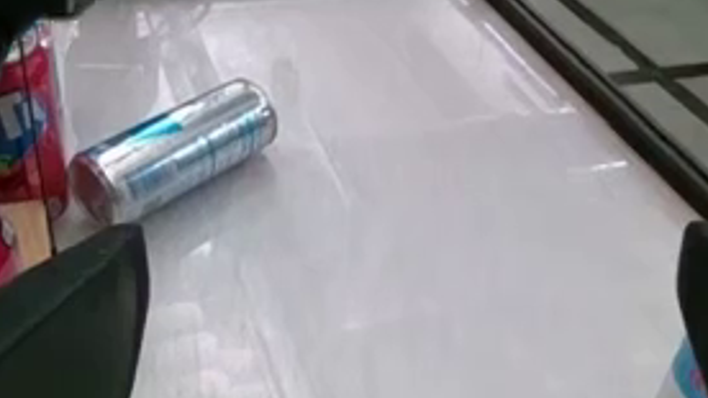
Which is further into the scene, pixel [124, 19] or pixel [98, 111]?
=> pixel [124, 19]
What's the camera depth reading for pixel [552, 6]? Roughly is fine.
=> around 2964mm
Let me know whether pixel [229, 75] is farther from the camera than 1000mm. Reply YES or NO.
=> NO
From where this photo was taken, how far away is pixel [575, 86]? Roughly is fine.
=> around 702mm
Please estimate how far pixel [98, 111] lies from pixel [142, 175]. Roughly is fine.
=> around 150mm
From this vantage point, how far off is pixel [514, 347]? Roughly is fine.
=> around 480mm
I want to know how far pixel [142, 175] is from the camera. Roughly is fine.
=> around 496mm
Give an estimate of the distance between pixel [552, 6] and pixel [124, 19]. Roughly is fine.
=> around 2469mm
